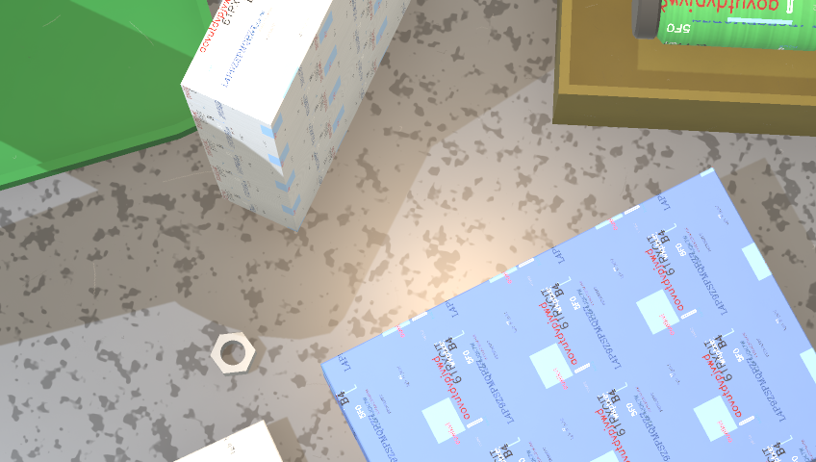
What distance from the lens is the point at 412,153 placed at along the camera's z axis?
1.55 metres

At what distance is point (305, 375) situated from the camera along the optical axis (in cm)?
152.0

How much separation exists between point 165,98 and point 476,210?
0.22 m

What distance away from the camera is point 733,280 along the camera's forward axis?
1.48 metres

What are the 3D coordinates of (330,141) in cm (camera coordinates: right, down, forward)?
(-5.0, -5.8, 150.6)

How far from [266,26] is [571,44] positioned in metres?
0.34

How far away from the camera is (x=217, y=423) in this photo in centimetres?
151.4

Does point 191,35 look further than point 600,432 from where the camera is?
Yes

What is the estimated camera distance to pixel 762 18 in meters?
1.50

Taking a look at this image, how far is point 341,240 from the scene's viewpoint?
1.54 metres

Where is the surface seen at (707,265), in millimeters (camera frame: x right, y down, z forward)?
(191, 22, 1479)

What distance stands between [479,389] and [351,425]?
8.4 centimetres

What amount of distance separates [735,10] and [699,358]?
0.23m

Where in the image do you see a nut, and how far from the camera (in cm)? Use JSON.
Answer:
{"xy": [228, 341], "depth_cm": 151.2}

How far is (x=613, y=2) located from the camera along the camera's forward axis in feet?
5.15

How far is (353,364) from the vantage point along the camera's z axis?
4.813ft
